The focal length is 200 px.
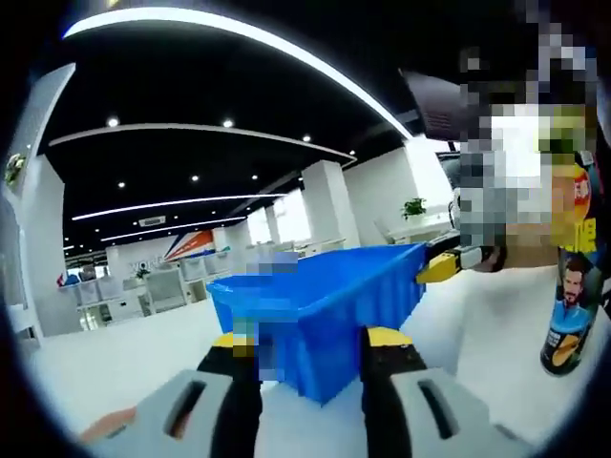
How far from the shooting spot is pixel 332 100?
8.787 ft

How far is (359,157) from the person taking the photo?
5.06m

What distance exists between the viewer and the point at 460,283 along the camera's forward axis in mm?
338

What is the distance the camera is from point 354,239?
15.615ft

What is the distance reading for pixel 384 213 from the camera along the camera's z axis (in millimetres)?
4851

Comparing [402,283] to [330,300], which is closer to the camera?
[330,300]

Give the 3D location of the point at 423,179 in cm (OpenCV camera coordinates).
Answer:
(267.5, -126.3, 417.4)

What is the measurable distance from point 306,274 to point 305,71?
106.32 inches

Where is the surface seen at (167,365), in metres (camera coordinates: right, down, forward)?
(-0.271, 0.251, 0.239)

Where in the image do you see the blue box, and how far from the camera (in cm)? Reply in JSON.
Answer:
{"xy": [320, 306], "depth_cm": 8.8}

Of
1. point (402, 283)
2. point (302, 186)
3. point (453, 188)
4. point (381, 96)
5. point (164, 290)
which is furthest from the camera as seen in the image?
point (302, 186)

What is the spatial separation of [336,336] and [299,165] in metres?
5.21

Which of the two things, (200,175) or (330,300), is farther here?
(200,175)

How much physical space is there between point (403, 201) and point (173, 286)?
15.787 feet

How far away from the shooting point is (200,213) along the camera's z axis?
6.02 m

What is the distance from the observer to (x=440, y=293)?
13.40 inches

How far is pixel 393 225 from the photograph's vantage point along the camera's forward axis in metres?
4.71

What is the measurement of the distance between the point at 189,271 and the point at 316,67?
260.4 cm
